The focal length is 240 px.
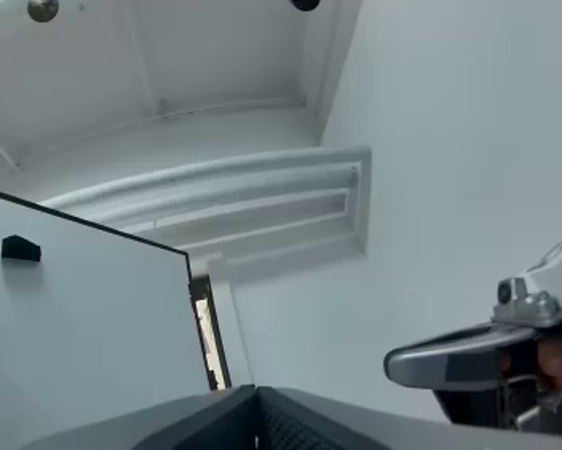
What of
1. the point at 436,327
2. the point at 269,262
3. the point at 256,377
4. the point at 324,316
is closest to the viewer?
the point at 436,327

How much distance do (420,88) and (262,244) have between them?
1.212 m

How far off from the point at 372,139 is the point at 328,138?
57.5 cm

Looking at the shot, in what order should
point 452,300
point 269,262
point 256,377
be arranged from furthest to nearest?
1. point 269,262
2. point 256,377
3. point 452,300

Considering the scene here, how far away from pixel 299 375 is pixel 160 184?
1.252 metres

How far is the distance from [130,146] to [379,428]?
7.448 ft

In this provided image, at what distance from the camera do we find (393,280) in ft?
4.432

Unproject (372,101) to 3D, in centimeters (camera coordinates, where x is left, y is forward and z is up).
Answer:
(-52.3, 131.1, 71.2)

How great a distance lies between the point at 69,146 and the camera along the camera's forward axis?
5.677 ft

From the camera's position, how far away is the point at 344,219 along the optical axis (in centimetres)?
177.4

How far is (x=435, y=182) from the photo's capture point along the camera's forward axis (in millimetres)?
998

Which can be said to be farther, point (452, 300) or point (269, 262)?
point (269, 262)

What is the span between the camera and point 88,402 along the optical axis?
41.3 cm

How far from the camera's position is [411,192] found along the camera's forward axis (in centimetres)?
115.5

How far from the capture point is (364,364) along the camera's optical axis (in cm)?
124.9

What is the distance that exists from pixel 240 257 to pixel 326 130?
3.984 feet

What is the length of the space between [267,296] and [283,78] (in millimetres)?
1951

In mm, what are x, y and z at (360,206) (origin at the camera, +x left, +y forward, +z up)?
(-523, 1594, 129)

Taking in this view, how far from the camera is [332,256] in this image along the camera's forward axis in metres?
1.598

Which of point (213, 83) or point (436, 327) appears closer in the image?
point (436, 327)

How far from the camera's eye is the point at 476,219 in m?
0.813

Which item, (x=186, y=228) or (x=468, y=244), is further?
(x=186, y=228)

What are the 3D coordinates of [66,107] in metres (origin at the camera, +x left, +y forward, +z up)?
(1.746, 1.525, 1.082)
